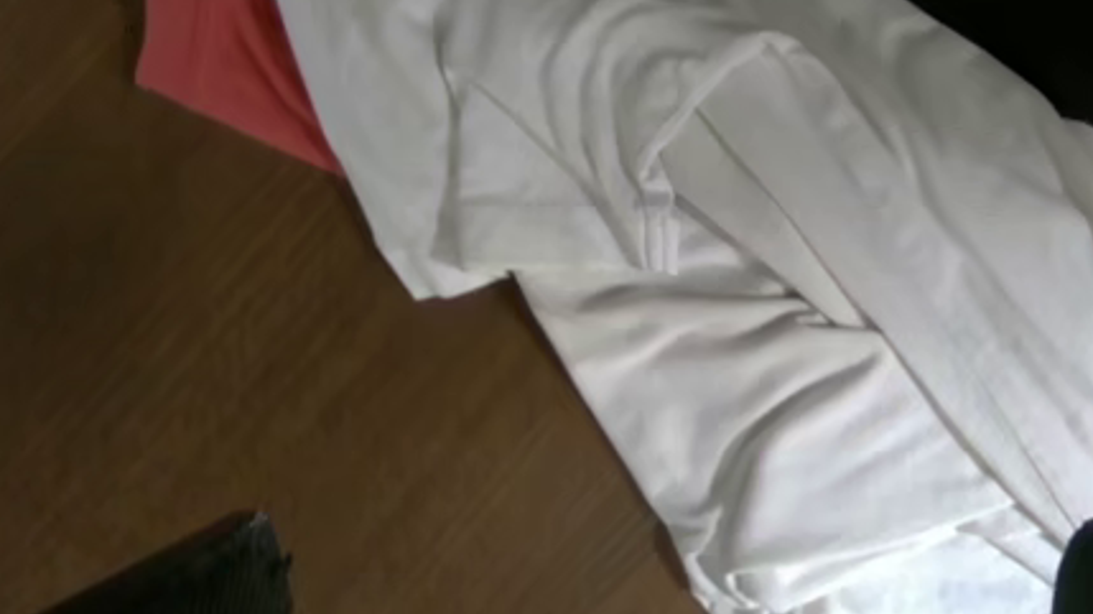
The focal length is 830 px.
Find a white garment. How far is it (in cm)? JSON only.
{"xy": [923, 350], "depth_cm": 27.9}
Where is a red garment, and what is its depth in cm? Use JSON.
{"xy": [215, 54], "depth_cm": 28.7}
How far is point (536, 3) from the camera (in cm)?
27.6
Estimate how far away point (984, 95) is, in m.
0.291
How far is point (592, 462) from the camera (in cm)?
29.9
